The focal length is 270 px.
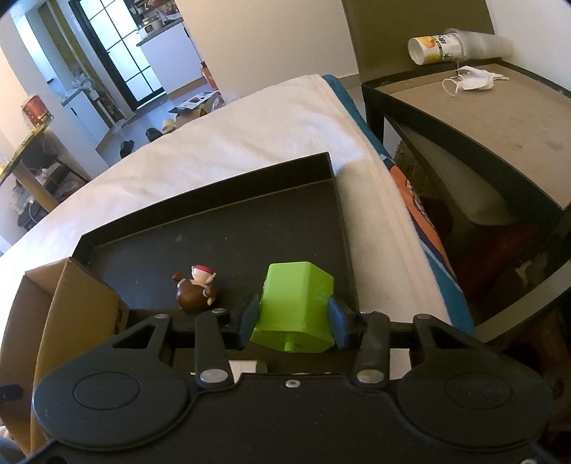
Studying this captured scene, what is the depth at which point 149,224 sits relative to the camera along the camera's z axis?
1.024 feet

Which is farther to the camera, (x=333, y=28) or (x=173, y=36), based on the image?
(x=173, y=36)

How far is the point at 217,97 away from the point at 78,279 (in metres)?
1.288

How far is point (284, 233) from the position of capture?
0.792 ft

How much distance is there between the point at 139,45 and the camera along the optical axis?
5.442 feet

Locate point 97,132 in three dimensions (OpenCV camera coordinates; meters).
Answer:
(-2.073, -1.104, 2.089)

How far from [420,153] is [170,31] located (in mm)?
2526

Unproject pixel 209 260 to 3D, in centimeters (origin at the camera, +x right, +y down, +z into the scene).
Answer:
(-8.2, 2.3, 25.1)

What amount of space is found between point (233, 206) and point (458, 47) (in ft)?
1.721

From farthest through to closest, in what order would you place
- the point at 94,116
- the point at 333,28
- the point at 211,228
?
the point at 94,116 → the point at 333,28 → the point at 211,228

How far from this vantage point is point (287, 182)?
0.269 m

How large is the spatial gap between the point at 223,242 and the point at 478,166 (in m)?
0.272

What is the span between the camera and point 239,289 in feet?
0.725

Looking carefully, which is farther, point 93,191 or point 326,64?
point 326,64

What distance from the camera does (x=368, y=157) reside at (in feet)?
0.819

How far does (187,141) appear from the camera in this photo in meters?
0.432

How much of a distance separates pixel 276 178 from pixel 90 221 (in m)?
0.407

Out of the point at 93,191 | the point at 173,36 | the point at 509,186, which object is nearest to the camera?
the point at 509,186

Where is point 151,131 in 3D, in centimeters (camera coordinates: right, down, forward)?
(-104.8, -77.2, 165.3)

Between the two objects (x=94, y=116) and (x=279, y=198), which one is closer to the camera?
(x=279, y=198)

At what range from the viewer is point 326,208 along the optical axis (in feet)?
0.799

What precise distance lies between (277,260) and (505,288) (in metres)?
0.440

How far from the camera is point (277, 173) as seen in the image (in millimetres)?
260
